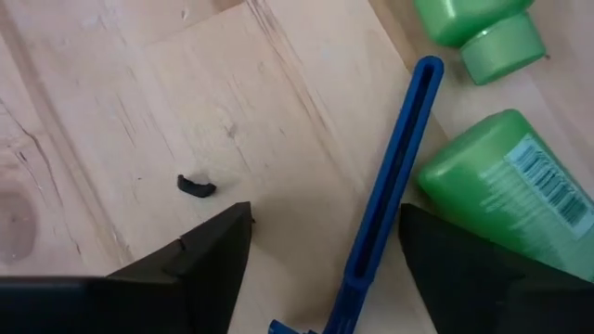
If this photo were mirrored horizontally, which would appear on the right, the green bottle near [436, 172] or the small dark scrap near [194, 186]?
the small dark scrap
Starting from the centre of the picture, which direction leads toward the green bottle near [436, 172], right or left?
right
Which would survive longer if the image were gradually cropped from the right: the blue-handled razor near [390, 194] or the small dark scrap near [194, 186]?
the small dark scrap
